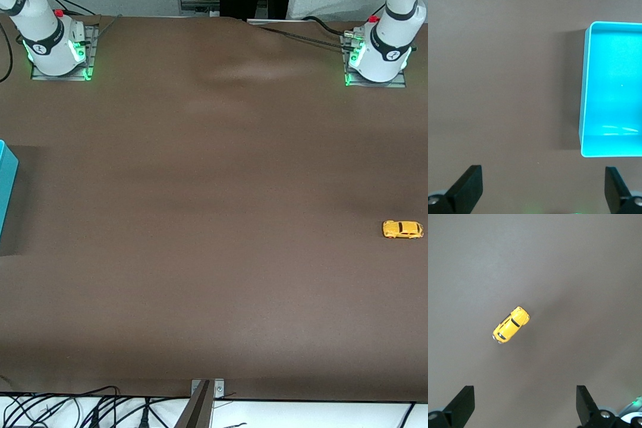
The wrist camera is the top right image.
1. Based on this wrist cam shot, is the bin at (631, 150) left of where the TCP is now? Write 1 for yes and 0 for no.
0
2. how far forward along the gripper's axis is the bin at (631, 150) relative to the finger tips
36.1 cm.
